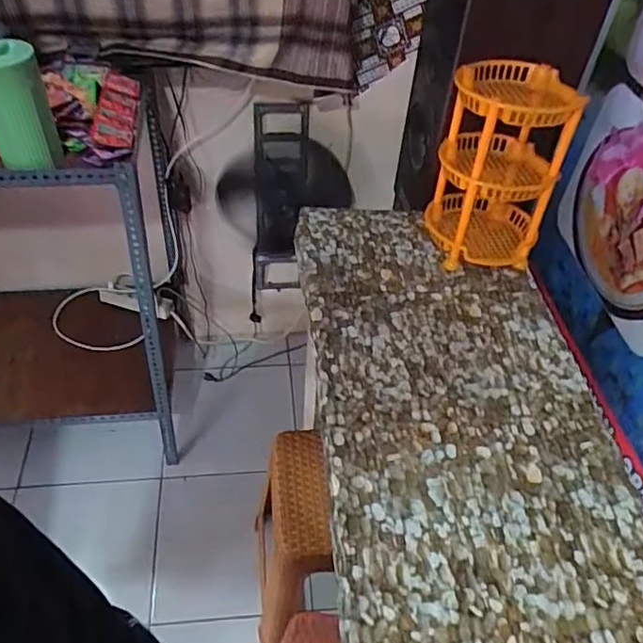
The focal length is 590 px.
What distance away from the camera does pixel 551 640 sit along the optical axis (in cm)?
71.8

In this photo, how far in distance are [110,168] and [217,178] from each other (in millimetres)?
625

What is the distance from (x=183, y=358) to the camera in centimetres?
190.7

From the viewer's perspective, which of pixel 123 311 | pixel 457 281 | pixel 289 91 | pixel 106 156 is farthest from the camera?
pixel 123 311

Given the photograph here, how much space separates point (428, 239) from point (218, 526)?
987 millimetres

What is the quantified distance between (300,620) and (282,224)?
1061 millimetres

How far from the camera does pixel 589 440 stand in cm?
92.6

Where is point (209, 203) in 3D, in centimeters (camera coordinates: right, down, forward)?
(-32.1, -33.5, 168.3)

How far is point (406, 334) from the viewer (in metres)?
1.065

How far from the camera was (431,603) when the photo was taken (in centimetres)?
74.3

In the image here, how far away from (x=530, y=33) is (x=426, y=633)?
44.77 inches

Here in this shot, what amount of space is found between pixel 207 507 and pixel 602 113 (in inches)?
58.03

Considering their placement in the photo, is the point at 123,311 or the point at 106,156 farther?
the point at 123,311

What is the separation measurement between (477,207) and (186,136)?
2.443 ft

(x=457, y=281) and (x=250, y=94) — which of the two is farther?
(x=250, y=94)

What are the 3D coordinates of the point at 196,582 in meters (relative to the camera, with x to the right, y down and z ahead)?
(-0.337, 0.702, 1.548)

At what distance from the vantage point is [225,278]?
186.6 cm

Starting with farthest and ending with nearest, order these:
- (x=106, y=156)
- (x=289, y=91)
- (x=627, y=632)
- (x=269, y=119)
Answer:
(x=269, y=119)
(x=289, y=91)
(x=106, y=156)
(x=627, y=632)

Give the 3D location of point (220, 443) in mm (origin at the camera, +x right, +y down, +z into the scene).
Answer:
(-310, 377, 1786)

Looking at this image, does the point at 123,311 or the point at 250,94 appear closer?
the point at 250,94

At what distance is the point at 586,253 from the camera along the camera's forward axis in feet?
5.262

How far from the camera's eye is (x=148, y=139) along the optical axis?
153.0 cm

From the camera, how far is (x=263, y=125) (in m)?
1.593
